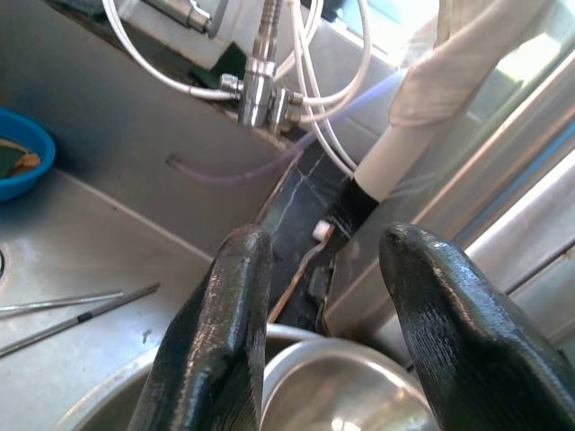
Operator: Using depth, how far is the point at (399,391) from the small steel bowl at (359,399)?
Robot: 2.1 centimeters.
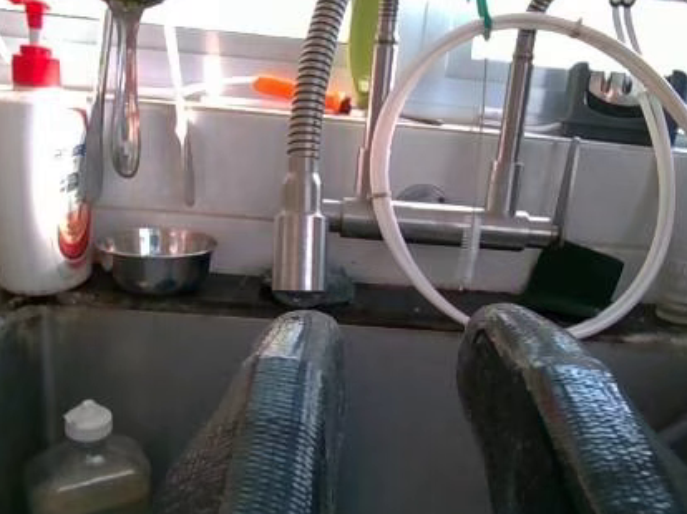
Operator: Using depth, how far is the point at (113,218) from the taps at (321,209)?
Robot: 26.1 centimeters.
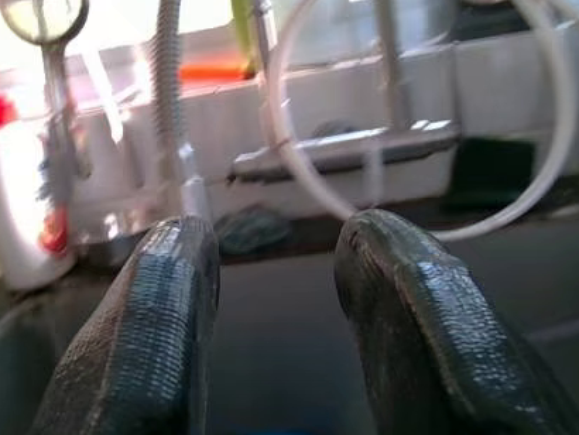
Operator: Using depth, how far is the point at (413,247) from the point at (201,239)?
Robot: 3.1 centimeters.
